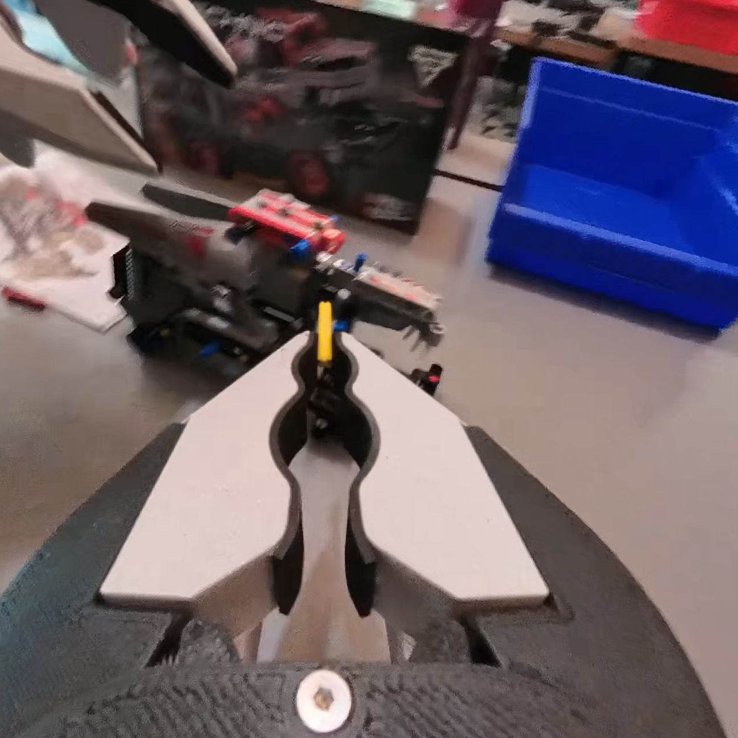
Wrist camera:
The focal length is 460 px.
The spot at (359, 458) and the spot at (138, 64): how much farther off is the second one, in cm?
about 25.8cm

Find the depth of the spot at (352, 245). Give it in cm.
about 37.3cm

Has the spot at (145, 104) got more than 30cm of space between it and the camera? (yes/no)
yes

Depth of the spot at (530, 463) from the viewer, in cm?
about 24.8cm

